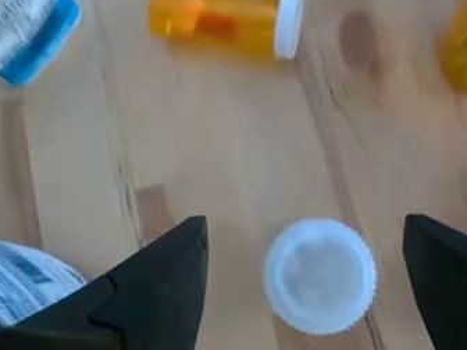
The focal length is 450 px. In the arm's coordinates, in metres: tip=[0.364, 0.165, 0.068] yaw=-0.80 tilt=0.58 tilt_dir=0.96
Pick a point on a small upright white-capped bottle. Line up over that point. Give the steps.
Small upright white-capped bottle: pixel (320, 272)
Spot straight below the gripper: (317, 236)
Error right in the image: about 0.001 m
Error up in the image: about -0.011 m
Image right, in the arm's axes = (cos(yaw), sin(yaw)) = (cos(-0.80), sin(-0.80)) = (0.697, -0.717)
Image up, in the arm's axes = (-sin(yaw), cos(yaw)) = (0.717, 0.697)
Move = error right * image right + error up * image up = 0.001 * (0.697, -0.717) + (-0.011) * (0.717, 0.697) = (-0.007, -0.008) m
New position = tip + move = (0.364, 0.165) + (-0.007, -0.008) = (0.357, 0.157) m
Length of the move = sqrt((-0.007)^2 + (-0.008)^2) = 0.011 m
Lined up already (within 0.02 m)? 0.011 < 0.02, so yes
